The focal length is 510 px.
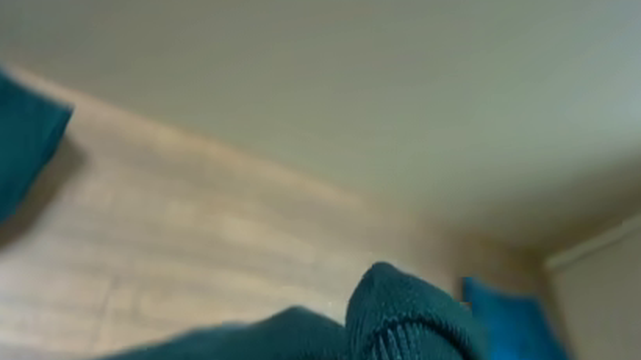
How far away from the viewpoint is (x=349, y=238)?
907 mm

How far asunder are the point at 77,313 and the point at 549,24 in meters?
0.710

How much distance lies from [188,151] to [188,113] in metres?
0.061

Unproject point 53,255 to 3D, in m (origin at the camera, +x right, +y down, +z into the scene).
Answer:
(-0.317, 0.091, 0.640)

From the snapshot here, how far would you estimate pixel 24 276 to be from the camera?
23.99 inches

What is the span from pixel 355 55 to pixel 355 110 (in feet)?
0.355

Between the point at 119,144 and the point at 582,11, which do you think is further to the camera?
the point at 119,144

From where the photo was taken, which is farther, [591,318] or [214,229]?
[591,318]

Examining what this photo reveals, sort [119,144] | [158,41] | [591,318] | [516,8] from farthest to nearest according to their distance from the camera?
[591,318]
[119,144]
[158,41]
[516,8]

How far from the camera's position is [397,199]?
3.308ft

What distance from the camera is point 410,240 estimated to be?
3.247 ft

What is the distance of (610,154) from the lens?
0.897 m

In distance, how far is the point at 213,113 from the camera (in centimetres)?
82.8

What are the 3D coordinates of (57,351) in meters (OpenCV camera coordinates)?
(-0.284, 0.186, 0.579)

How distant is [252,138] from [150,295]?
0.313 metres

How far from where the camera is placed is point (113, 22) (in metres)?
0.700

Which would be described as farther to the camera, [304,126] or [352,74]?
[304,126]

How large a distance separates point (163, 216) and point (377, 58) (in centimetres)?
38.2

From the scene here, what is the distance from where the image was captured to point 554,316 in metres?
1.066

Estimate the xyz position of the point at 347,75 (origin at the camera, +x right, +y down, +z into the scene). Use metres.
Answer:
(0.043, -0.156, 0.765)

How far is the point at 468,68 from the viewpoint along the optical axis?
0.750 metres

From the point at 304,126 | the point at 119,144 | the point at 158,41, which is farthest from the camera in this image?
the point at 304,126

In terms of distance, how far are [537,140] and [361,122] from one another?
318 mm
